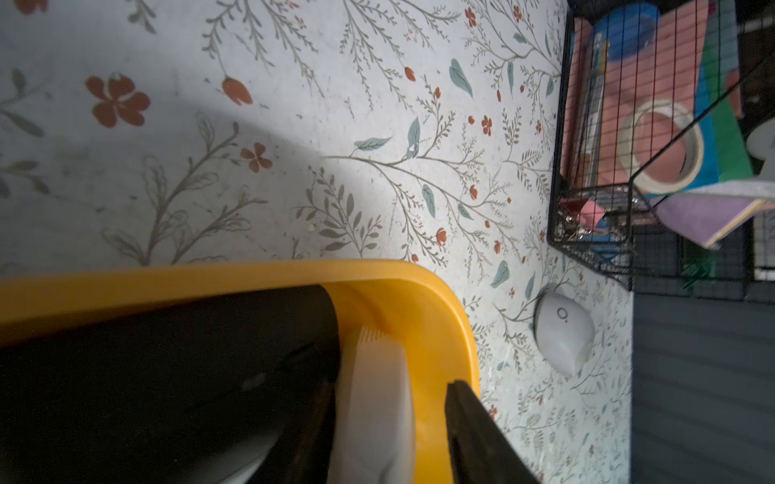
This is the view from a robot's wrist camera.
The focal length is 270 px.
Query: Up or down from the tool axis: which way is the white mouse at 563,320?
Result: down
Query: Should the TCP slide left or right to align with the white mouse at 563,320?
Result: right
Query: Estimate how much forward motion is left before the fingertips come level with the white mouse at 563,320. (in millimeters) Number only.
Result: 153
